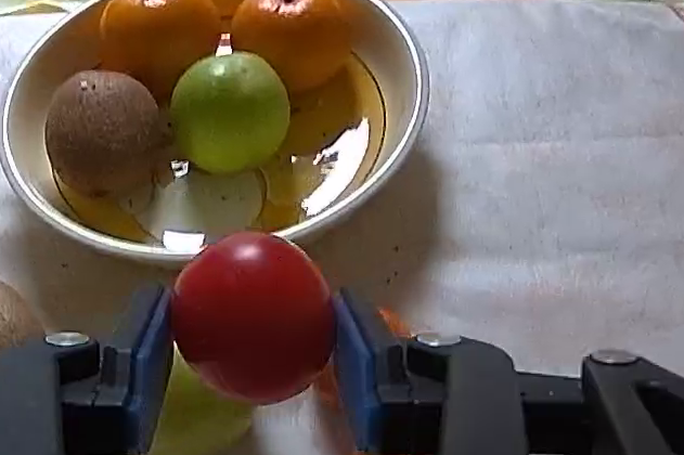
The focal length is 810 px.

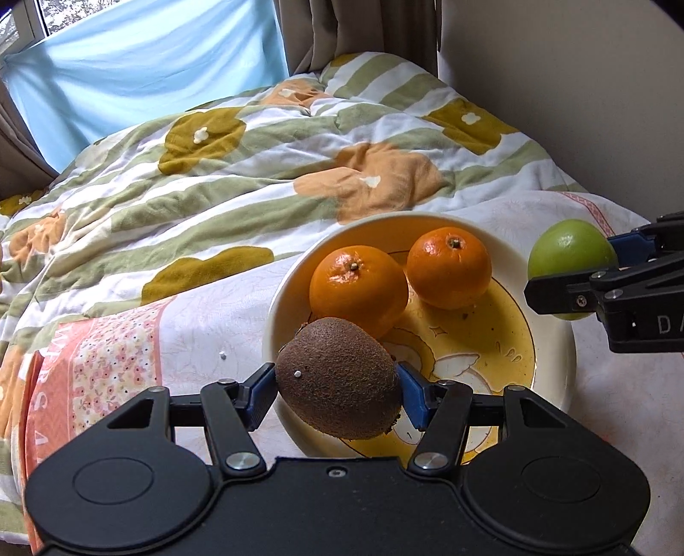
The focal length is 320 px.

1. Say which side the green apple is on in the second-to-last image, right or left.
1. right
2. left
2
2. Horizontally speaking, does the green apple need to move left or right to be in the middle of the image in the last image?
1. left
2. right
1
